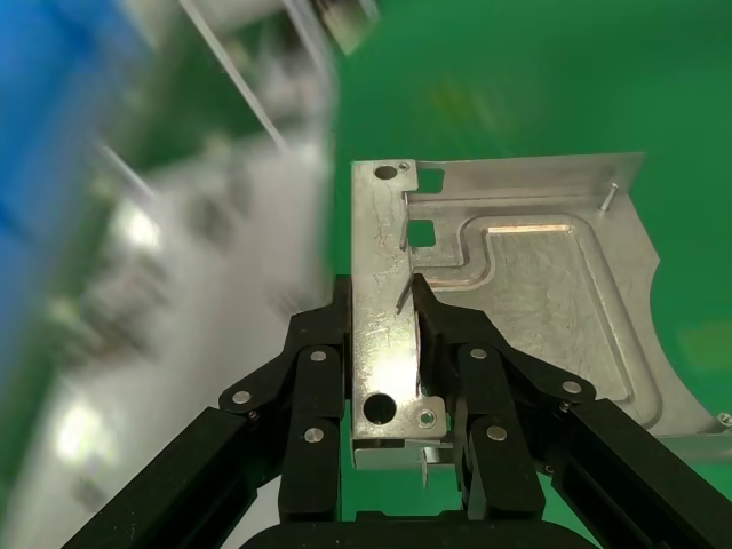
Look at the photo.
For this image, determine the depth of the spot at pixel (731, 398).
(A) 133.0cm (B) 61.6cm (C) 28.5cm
C
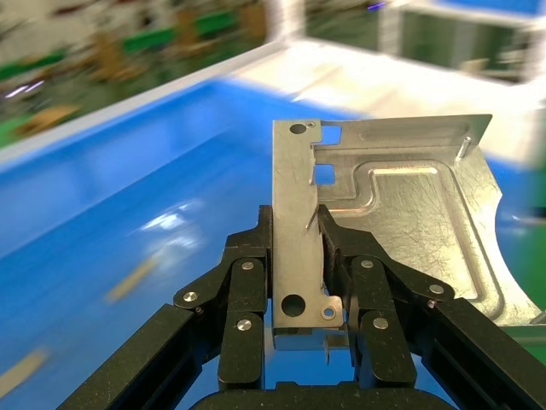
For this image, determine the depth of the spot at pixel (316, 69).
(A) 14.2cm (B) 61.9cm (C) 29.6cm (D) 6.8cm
B
